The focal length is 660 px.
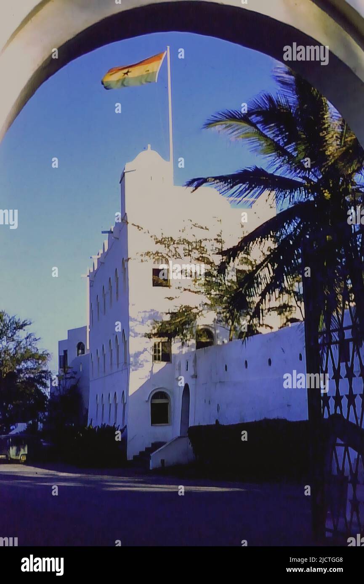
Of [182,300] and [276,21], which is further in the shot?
[182,300]

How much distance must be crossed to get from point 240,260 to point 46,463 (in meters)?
10.3

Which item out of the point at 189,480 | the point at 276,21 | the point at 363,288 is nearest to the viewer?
the point at 276,21

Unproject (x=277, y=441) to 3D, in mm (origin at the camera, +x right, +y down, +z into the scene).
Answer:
(1905, 2978, 13094)

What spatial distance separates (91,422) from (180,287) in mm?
10424

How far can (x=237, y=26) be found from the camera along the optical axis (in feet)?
13.5

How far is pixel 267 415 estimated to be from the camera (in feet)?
47.9

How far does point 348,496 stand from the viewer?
9539 mm

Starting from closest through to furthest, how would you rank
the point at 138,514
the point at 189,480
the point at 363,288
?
the point at 363,288
the point at 138,514
the point at 189,480

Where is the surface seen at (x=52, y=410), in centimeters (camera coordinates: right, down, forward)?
(-606, 553, 3081)

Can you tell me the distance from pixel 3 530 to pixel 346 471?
5.80 m

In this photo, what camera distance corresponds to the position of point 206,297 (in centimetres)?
2031

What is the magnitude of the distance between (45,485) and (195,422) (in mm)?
5990

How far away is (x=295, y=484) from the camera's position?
1241cm

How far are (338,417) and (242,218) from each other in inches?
640

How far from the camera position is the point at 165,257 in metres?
21.2

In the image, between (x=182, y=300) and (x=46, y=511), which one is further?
(x=182, y=300)

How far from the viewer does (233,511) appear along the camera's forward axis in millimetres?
9398

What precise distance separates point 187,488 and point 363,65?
34.4 ft

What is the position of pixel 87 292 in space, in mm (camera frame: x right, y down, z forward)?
(-4393, 10, 30734)

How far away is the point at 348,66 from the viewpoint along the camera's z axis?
412cm

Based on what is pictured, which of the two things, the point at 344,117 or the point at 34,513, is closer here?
the point at 344,117

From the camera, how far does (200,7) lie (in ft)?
13.1
